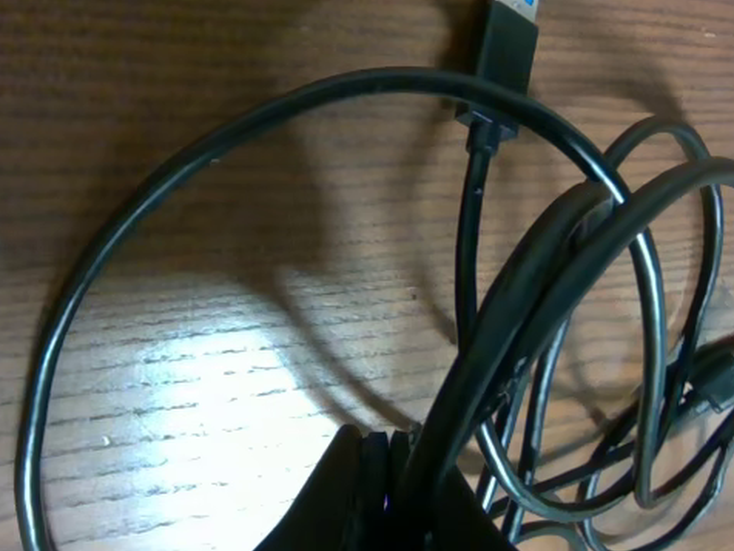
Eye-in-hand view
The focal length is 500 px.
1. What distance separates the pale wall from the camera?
No pale wall in view, so I can't say.
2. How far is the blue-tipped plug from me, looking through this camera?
About 11.4 centimeters.
